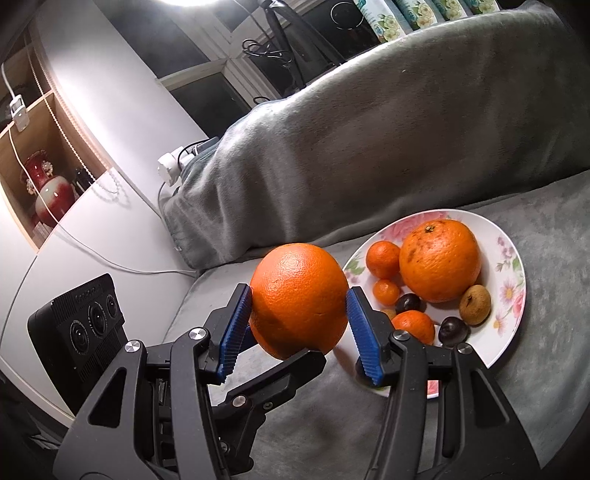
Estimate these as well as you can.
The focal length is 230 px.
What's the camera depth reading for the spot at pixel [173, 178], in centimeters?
40.2 centimeters.

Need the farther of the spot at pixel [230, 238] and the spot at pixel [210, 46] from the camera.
The spot at pixel [210, 46].

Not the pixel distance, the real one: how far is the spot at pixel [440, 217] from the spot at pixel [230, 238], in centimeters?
33.2 centimeters.

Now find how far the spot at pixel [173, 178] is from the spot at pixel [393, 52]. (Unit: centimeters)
42.7 centimeters.

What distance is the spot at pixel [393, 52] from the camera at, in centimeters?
14.0 centimeters.

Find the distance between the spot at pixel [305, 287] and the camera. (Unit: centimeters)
11.6 centimeters.

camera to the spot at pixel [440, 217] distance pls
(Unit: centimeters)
19.2 centimeters.

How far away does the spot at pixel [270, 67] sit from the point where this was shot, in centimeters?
87.1 centimeters.

